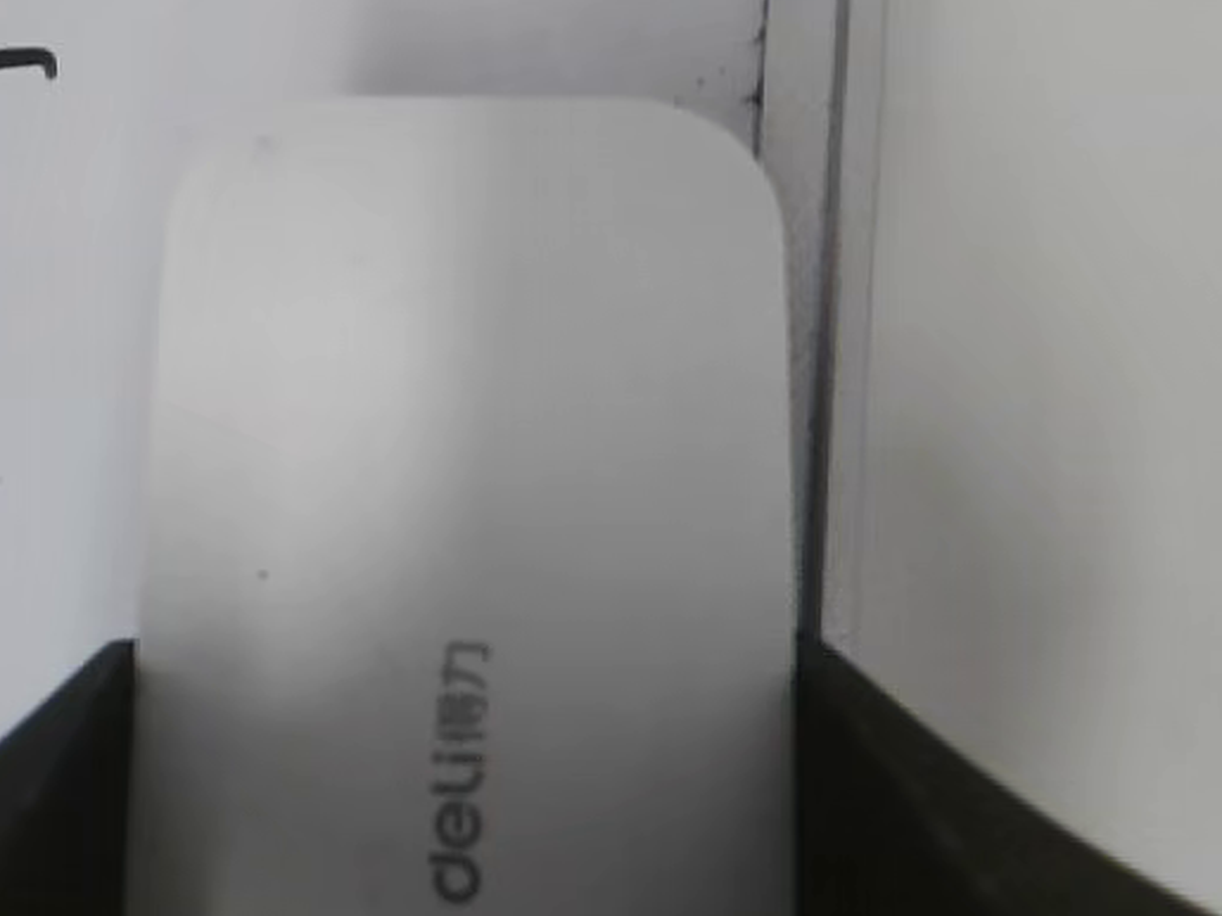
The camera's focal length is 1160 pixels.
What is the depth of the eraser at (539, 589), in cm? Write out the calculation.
Actual size ≈ 5.8 cm
Edges: (143, 589), (793, 589)
Apparent size = 793 - 143 = 650 px
Distance = focal length * actual size / apparent size = 1160 * 5.8 / 650 = 10.4 cm
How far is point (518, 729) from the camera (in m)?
0.101
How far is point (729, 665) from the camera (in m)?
0.103
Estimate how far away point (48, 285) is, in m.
0.196
